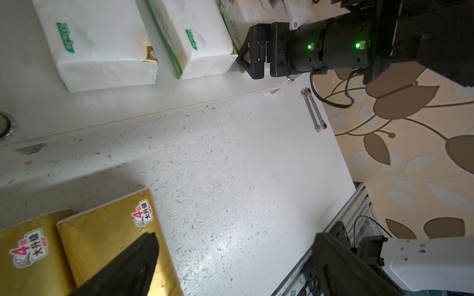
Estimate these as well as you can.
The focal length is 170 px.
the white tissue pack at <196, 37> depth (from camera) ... 216 millimetres
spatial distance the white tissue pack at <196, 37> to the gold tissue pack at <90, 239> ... 245 millimetres
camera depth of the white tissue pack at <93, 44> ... 155 millimetres
